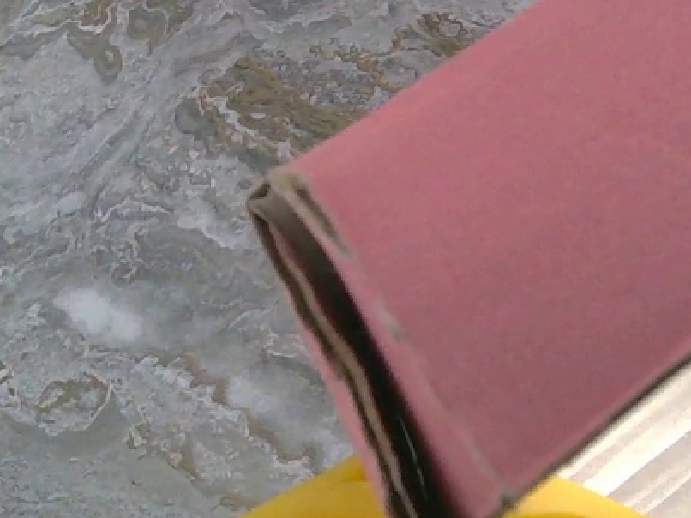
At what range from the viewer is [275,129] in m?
0.220

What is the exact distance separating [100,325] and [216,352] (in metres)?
0.040

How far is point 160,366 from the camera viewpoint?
196 mm

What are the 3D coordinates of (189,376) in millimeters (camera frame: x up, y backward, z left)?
(-32, -192, 42)

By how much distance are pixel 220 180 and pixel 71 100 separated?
76mm

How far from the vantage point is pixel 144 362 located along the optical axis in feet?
0.650

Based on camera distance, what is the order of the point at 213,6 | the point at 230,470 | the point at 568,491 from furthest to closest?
the point at 213,6
the point at 230,470
the point at 568,491

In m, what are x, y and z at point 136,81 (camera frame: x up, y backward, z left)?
(0.063, -0.247, 0.074)

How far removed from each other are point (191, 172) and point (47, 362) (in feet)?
0.230

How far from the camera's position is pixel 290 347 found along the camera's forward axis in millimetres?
187

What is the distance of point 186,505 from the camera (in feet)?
0.581

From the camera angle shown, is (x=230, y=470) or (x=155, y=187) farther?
(x=155, y=187)

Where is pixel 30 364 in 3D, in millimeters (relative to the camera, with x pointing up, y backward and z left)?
(-31, -209, 91)

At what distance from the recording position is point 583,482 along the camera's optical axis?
0.151 meters

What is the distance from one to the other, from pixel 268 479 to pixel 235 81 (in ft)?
0.432

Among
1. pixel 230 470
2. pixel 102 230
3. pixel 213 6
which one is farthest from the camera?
pixel 213 6

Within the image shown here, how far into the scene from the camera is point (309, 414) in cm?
17.7

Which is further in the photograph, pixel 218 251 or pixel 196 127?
pixel 196 127

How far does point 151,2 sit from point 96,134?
0.061 m

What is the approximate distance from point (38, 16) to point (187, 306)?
0.154 meters

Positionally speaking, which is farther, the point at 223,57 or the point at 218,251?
the point at 223,57

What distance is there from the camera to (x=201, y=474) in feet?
0.588

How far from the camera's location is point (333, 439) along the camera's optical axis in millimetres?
172
